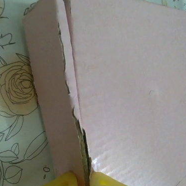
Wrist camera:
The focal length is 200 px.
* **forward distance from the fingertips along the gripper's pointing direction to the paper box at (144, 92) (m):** 0.040
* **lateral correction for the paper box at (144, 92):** right
